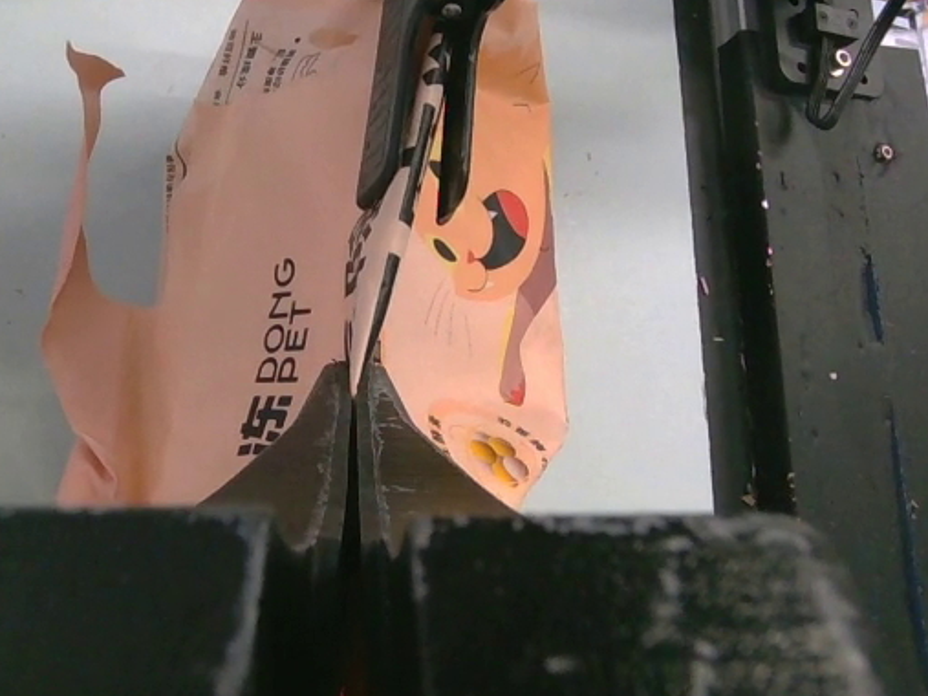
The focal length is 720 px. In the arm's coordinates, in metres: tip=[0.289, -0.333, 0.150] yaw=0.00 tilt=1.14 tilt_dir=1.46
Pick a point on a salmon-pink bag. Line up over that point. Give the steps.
Salmon-pink bag: at (180, 389)
Going straight down, the gripper lands at: (354, 370)
Offset right in the image ≈ -0.036 m
Offset up in the image ≈ 0.000 m
Image right, in the arm's axes = (cos(yaw), sin(yaw)) = (cos(0.00), sin(0.00)) = (1.000, 0.000)
Image up, in the arm's axes = (-sin(yaw), cos(yaw)) = (0.000, 1.000)
Move = offset right * image right + offset up * image up = -0.036 * (1.000, 0.000) + 0.000 * (0.000, 1.000) = (-0.036, 0.000) m
New position = tip + move = (0.289, -0.333) + (-0.036, 0.000) = (0.253, -0.333) m
Length of the move = sqrt((-0.036)^2 + 0.000^2) = 0.036 m
Lined up before moving (within 0.02 m)? 0.036 >= 0.02, so no
